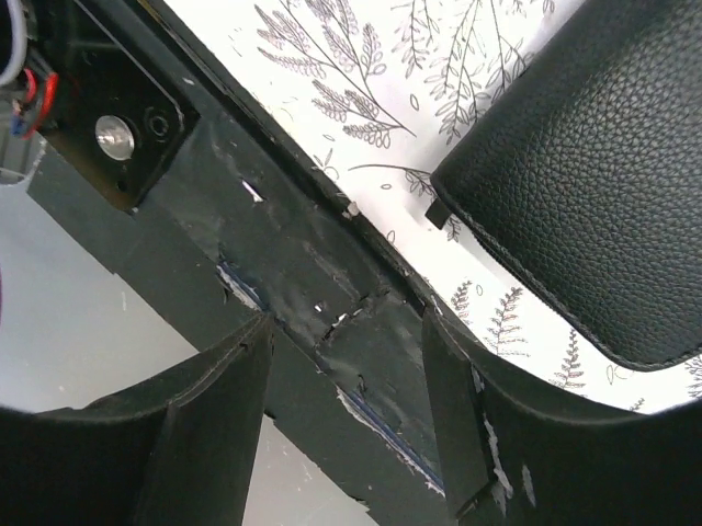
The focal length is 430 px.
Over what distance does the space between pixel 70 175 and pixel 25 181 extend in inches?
1.36

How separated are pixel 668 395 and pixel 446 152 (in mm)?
135

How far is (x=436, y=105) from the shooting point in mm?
156

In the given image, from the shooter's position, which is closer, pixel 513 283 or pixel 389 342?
pixel 513 283

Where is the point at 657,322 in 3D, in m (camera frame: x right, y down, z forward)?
(0.103, 0.018, 0.143)

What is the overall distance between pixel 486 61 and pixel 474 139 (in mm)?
29

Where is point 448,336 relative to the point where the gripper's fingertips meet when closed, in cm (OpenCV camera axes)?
(2.8, 0.0, -3.2)

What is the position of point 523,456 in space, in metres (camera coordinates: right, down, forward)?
(0.025, 0.027, 0.062)

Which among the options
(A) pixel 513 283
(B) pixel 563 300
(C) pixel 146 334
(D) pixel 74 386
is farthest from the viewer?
(D) pixel 74 386

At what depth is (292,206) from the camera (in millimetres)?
195

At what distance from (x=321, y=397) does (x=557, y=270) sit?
0.14m

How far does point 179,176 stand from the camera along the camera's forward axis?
205 millimetres

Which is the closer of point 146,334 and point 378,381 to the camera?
point 378,381

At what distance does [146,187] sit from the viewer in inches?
8.12

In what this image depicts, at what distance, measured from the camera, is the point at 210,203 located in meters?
0.21

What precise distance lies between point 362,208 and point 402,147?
30 millimetres

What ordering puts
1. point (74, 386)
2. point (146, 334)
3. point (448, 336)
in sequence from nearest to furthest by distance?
1. point (448, 336)
2. point (146, 334)
3. point (74, 386)

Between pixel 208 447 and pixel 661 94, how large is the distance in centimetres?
14.6

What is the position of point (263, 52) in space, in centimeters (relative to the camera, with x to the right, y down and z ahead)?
(-3.4, -8.4, 16.6)

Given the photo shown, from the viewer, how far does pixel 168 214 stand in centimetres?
21.4

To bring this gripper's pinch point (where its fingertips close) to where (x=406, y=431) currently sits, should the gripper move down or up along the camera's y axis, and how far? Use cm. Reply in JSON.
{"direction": "down", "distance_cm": 6.8}

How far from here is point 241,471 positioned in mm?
108

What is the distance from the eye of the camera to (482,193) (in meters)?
0.14

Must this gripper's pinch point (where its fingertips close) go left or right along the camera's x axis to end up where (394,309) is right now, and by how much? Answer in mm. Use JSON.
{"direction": "right", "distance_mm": 21}

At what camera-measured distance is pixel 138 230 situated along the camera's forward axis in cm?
22.4

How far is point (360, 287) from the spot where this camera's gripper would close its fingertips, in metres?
0.05

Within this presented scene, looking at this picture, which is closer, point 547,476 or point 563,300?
point 547,476
